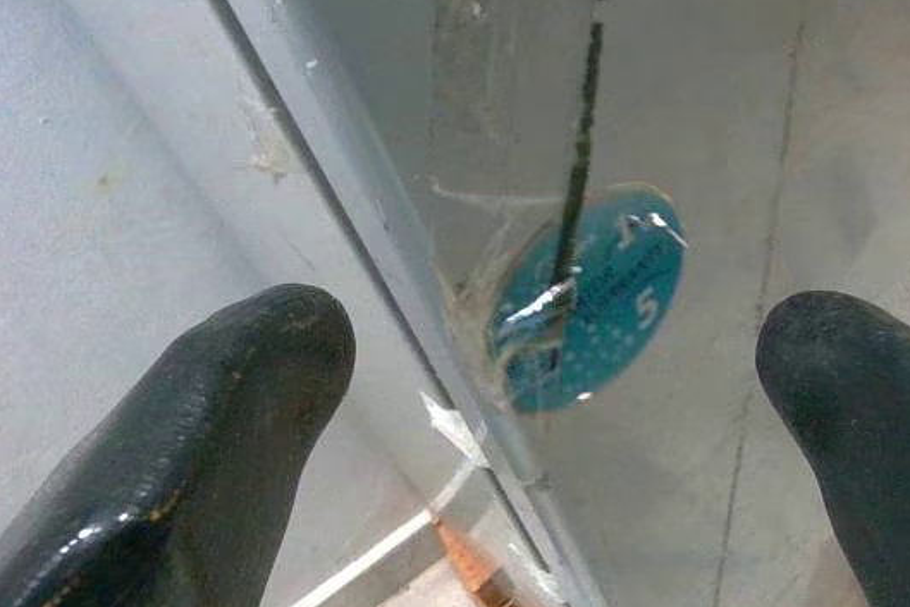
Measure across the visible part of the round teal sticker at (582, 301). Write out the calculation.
True span ≈ 7.1 cm
Edges: (506, 390), (668, 201)
Apparent span = √((668 - 506)² + (390 - 201)²) = 249 px
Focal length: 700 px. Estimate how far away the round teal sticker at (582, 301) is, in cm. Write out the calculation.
Depth = focal length × true span / apparent span = 700 × 7.1 / 249 = 20.0 cm
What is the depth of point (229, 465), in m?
0.07
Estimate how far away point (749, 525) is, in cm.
32.8
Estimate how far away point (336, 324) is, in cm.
9.8
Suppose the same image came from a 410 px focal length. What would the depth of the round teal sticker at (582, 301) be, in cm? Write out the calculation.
Depth = focal length × true span / apparent span = 410 × 7.1 / 249 = 11.7 cm
